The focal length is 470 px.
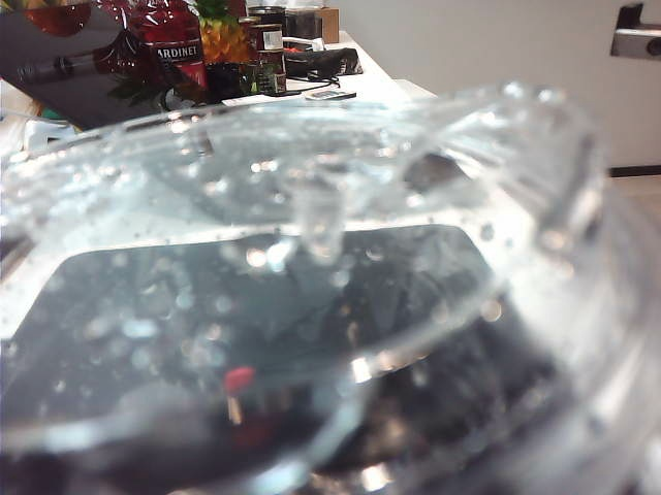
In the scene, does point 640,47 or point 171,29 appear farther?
point 171,29

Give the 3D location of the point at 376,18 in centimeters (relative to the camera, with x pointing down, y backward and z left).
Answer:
(-72.6, -148.0, -11.7)

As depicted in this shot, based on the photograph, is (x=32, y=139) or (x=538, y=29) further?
(x=538, y=29)

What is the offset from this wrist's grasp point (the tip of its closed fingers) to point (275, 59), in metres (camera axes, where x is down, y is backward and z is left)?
(-0.331, -0.631, 0.090)

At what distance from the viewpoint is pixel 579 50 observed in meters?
1.682

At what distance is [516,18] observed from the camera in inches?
62.13

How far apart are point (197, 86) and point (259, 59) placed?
0.424 feet

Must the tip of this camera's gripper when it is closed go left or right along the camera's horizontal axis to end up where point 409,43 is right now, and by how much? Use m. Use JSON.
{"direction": "right", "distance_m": 0.238}

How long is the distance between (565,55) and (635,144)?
71.3 centimetres

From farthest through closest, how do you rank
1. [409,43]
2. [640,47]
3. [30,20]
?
[409,43], [30,20], [640,47]

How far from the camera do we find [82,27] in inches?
24.36

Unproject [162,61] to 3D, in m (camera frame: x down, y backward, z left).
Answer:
(-0.241, -0.605, 0.227)

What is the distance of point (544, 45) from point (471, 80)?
285 millimetres

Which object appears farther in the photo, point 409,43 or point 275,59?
point 409,43

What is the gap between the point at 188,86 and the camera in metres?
0.633

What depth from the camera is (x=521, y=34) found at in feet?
5.290

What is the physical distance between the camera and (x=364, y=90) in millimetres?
786

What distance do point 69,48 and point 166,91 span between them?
125mm

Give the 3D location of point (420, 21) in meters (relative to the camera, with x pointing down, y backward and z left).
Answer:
(-0.731, -1.510, -0.261)

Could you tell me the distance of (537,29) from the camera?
1.615 m

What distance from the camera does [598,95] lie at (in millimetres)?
1810

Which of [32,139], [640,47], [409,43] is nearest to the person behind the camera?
[640,47]

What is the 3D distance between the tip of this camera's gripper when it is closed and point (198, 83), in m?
0.629

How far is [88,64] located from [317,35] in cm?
71.5

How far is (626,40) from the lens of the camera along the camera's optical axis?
0.592 ft

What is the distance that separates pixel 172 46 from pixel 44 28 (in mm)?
163
